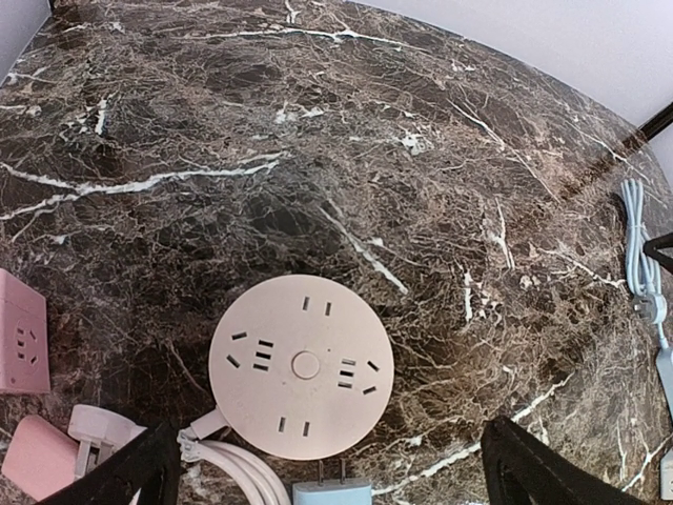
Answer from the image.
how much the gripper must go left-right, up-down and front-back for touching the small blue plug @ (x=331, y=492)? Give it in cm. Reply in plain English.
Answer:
Move 0.0cm to the left, 9.3cm down and 3.4cm forward.
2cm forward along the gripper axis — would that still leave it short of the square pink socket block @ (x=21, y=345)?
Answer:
Yes.
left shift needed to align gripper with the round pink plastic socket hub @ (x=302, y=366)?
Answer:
Yes.
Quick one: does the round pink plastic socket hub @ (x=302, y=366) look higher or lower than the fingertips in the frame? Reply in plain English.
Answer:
In the frame, the round pink plastic socket hub @ (x=302, y=366) appears higher than the fingertips.
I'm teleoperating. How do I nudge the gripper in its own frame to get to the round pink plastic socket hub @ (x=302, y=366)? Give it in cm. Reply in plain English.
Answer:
The fingertips will meet the round pink plastic socket hub @ (x=302, y=366) after a gripper-frame move of 1.6cm to the left, 3.9cm down and 7.8cm forward.
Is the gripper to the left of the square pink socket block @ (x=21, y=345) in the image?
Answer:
No.
